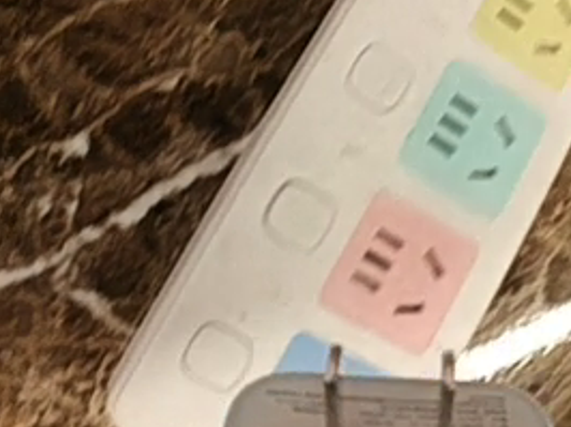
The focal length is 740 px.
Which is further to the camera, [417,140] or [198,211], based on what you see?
[198,211]

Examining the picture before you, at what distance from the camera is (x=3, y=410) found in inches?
8.09

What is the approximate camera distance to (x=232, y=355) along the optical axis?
186 mm

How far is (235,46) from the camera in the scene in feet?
0.696

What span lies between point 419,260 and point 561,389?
8.6 cm

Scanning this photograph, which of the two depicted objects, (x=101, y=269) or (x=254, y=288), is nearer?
(x=254, y=288)

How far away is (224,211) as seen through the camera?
0.185 m

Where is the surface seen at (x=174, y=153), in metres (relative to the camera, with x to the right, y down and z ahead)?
(-0.032, -0.017, 0.211)

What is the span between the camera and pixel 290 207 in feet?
0.612

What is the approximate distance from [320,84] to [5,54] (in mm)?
93

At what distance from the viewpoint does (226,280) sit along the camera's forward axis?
0.605 ft

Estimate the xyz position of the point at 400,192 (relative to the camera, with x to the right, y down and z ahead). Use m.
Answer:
(0.030, -0.005, 0.191)

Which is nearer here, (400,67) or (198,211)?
(400,67)

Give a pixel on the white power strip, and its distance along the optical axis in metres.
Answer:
(496,35), 0.194 metres

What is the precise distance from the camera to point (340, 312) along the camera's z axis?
190mm

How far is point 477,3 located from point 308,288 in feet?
0.296

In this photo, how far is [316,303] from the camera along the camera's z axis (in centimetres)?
18.8

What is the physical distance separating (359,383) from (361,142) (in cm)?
10.3
